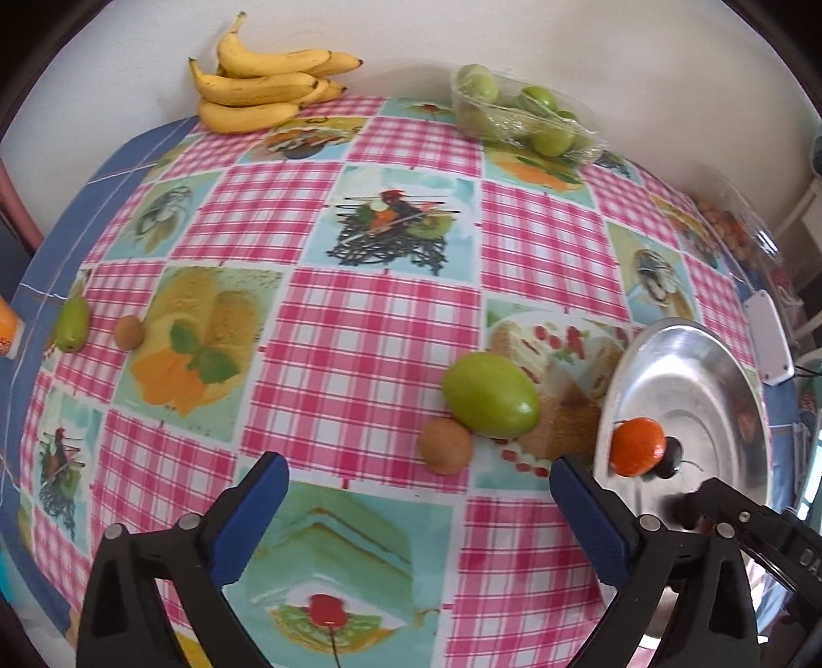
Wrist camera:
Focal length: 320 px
The small round brown fruit @ (443, 441) narrower than 4.6 cm? Yes or no? -> yes
Which side of the image would the small round brown fruit @ (443, 441) move toward on its way to the tangerine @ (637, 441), the left or the right? -> right
